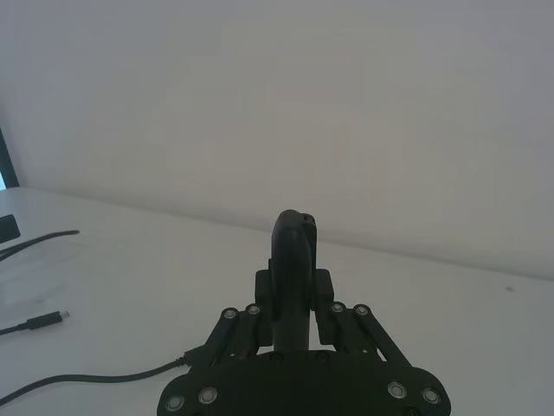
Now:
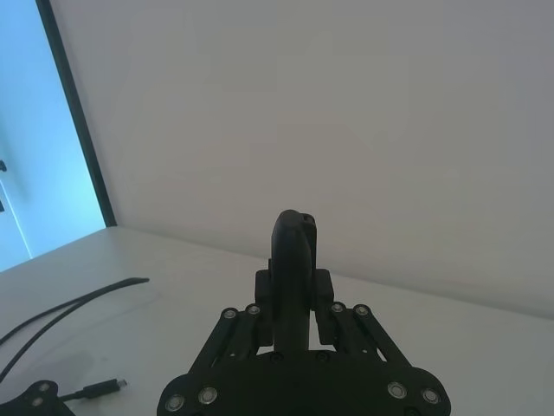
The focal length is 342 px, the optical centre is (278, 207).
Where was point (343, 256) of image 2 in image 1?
[254, 214]
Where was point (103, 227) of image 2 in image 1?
[3, 188]
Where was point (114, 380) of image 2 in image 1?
[57, 313]
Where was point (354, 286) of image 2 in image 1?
[262, 236]
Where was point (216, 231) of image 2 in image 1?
[136, 192]
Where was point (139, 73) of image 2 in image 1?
[53, 27]
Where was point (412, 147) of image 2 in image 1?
[311, 125]
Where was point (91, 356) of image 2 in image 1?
[23, 300]
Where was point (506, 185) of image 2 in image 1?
[375, 158]
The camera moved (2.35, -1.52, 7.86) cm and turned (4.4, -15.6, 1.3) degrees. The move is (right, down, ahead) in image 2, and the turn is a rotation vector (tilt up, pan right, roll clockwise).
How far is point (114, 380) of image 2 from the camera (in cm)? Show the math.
In image 1: (57, 313)
Lens distortion: small
Corrected for the turn = (57, 313) rotated by (-4.4, 15.6, -1.3) degrees = (170, 331)
Disparity in x = 170 - 114 = 56 px
Pixels from centre = 170 - 278 = -108 px
Depth = (focal length * move right - pixels from centre * move ahead) / disparity = (342 * 2.35 - (-108) * 7.86) / 56 = (803.7 - (-848.88)) / 56 = 1652.58 / 56 = 29.5 cm
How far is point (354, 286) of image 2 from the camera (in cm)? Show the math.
In image 1: (262, 236)
Lens distortion: small
Corrected for the turn = (262, 236) rotated by (-4.4, 15.6, -1.3) degrees = (358, 263)
Disparity in y = 263 - 286 = -23 px
Pixels from centre = 263 - 207 = 56 px
Depth = (focal length * move down - pixels from centre * move ahead) / disparity = (342 * (-1.52) - 56 * 7.86) / (-23) = (-519.84 - 440.16) / (-23) = -960 / (-23) = 41.7 cm
